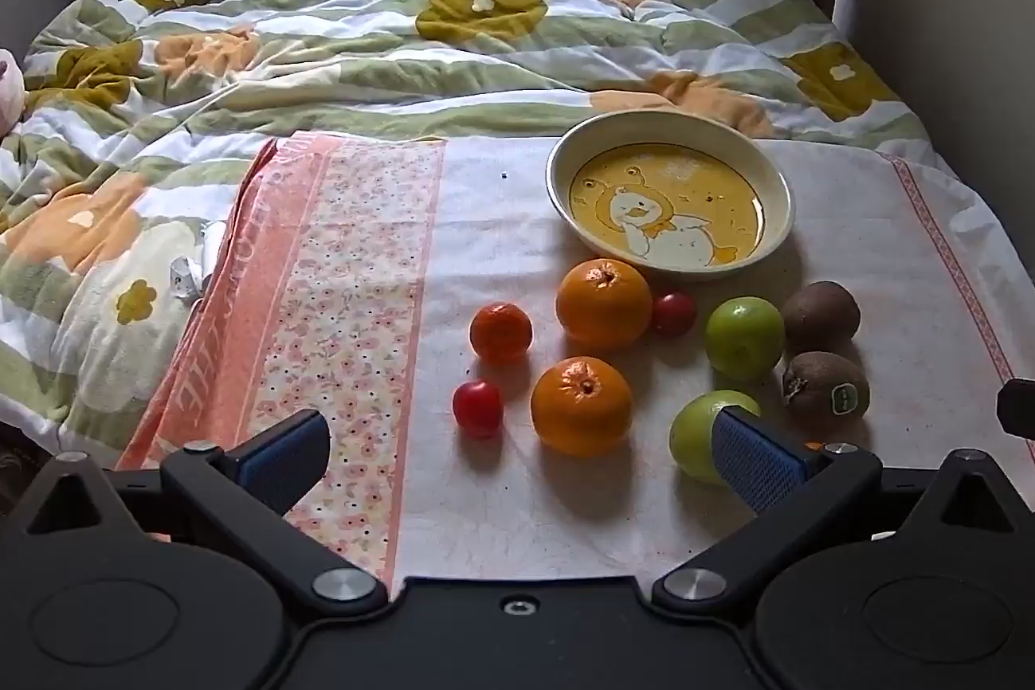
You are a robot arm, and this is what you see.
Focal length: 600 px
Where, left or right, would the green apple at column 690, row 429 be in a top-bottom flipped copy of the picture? Right
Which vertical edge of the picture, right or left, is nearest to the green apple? Right
